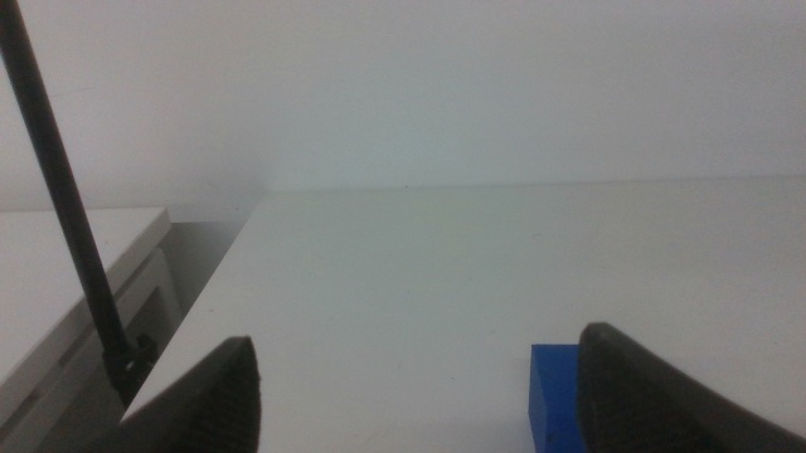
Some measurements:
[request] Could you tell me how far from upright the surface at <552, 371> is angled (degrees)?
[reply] 87
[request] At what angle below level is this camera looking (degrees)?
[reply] 26
